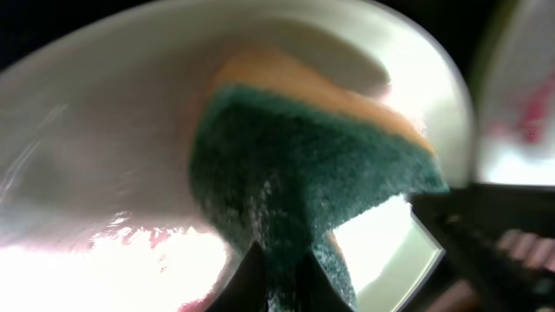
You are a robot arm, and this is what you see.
Looking at this photo, what's the depth of pixel (432, 68)? (Unit: metres) No need to be exact. Around 0.12 meters
I'd like the distance from the camera to pixel (16, 151). (Unit: metres) No need to be exact. Around 0.07 meters
Find the distance between pixel (126, 260) and the camera. (Unit: metres) No need to be exact. Around 0.10 meters
Find the depth of pixel (68, 132). (Unit: metres) No need to be exact. Around 0.08 meters
distance from pixel (16, 151) to pixel (111, 94)? (Unit: metres) No need to be exact. Around 0.03 meters
depth from camera for pixel (111, 94)
(Unit: metres) No need to be exact. Around 0.08 meters
